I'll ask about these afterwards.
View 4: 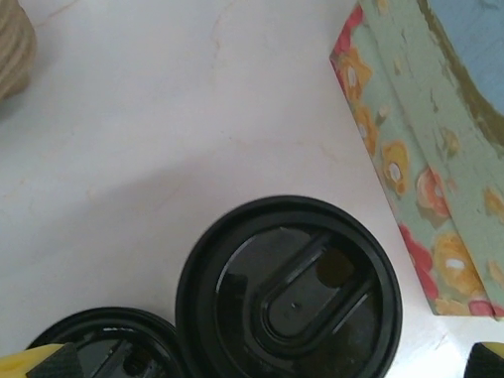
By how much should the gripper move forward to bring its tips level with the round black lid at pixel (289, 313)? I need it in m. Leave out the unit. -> 0.042
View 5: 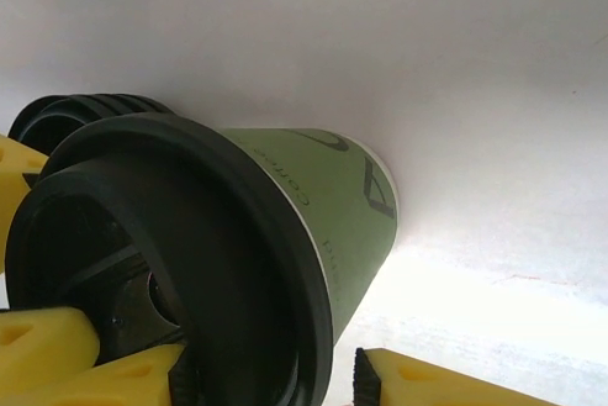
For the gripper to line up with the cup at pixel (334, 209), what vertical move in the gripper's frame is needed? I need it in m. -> up: 0.017
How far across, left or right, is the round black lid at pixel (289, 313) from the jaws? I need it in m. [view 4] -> right: 0.007
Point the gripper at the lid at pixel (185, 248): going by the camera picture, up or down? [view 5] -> up
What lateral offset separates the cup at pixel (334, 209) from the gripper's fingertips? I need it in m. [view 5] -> right: 0.014
